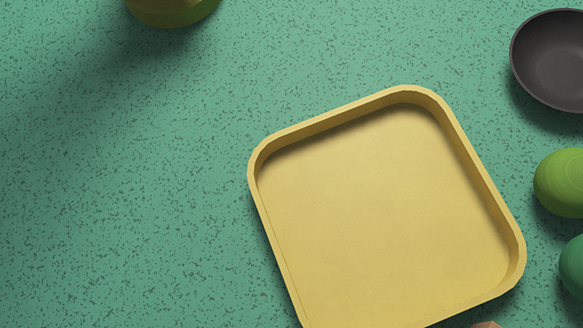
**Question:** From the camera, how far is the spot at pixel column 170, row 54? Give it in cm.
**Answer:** 58 centimeters.

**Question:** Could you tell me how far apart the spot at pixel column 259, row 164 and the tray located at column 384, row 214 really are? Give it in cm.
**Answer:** 14 centimeters.

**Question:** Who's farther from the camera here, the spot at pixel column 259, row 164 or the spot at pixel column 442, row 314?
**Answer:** The spot at pixel column 259, row 164.

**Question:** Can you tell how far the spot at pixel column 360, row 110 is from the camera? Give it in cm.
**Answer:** 52 centimeters.

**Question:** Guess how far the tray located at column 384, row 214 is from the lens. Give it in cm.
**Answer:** 49 centimeters.

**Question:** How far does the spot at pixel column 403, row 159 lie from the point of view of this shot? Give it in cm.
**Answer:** 51 centimeters.

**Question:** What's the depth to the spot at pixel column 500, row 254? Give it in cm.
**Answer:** 47 centimeters.

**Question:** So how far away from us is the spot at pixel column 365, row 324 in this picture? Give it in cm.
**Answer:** 46 centimeters.

